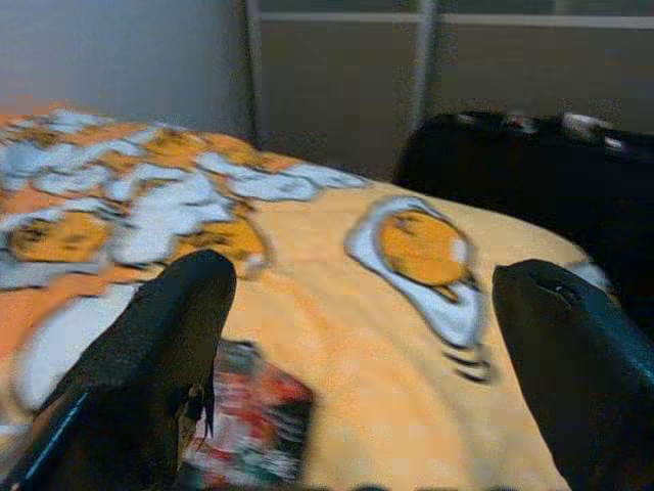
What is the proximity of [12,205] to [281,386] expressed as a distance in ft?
1.597

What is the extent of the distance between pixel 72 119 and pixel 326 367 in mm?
864

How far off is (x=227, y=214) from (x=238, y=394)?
288 millimetres

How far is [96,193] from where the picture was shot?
56.6cm

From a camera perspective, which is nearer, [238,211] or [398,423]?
[398,423]

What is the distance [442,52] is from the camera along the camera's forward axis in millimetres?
1059

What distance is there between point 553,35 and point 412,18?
33.1 centimetres

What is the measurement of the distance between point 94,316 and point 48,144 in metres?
0.556

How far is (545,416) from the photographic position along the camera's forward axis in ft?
0.264

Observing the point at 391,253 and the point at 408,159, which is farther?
the point at 408,159

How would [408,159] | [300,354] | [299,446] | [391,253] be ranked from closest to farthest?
[299,446] → [300,354] → [391,253] → [408,159]

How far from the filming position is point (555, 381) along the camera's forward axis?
3.03 inches

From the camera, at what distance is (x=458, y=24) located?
1012 millimetres

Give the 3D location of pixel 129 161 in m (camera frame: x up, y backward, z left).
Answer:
(0.138, -0.672, 0.327)

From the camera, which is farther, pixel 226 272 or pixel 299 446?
pixel 299 446

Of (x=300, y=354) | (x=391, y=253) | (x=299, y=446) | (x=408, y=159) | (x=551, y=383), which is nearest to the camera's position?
(x=551, y=383)

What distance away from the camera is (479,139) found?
88.6 centimetres

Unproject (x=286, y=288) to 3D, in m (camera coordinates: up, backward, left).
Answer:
(-0.040, -0.389, 0.041)

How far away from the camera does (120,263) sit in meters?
0.423

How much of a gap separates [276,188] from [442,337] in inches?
12.68

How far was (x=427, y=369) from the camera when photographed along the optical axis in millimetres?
319

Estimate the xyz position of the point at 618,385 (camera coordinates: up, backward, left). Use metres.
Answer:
(-0.021, -0.062, -0.043)

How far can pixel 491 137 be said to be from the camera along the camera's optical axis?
0.876m
